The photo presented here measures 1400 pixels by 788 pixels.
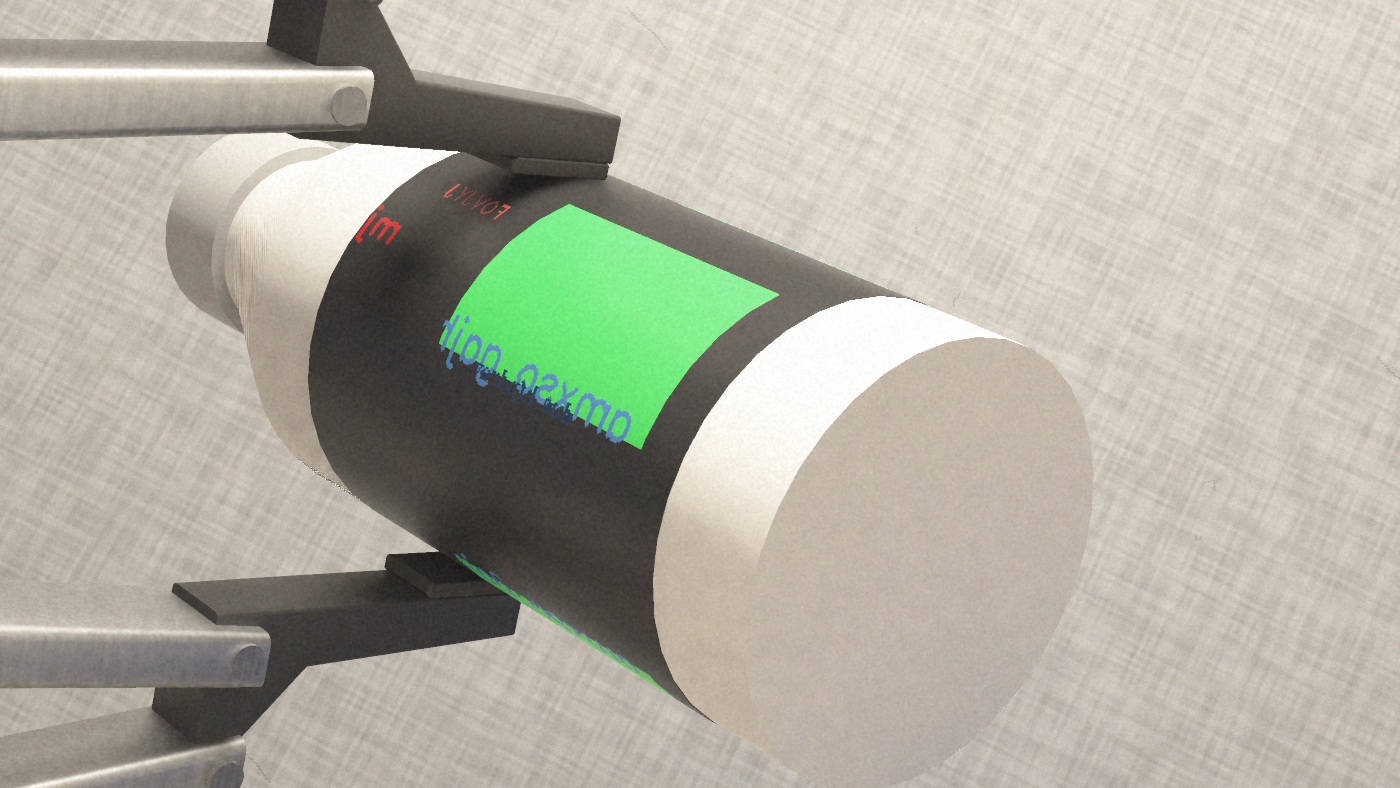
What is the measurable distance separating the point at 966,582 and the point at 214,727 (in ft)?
0.301

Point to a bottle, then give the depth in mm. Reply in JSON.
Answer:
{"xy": [661, 435], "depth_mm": 270}

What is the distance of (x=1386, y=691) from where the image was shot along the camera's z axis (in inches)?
20.79

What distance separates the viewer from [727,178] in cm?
55.8

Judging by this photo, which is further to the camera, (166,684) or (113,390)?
(113,390)

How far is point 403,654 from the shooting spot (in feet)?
1.739

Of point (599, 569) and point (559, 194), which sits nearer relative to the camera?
point (599, 569)

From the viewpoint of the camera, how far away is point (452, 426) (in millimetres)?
294

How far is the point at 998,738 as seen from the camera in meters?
0.525

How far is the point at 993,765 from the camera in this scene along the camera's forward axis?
0.524m

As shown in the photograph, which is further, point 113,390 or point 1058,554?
point 113,390

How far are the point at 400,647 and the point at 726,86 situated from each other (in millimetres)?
270

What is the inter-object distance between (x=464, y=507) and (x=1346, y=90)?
0.327 meters

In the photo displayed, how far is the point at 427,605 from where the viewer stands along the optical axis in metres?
0.317

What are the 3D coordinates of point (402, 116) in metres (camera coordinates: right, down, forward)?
(-0.034, -0.032, 0.291)

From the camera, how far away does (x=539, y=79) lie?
22.19 inches

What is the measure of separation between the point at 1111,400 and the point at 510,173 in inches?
10.15

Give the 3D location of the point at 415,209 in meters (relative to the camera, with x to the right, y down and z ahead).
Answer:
(-0.035, -0.023, 0.312)
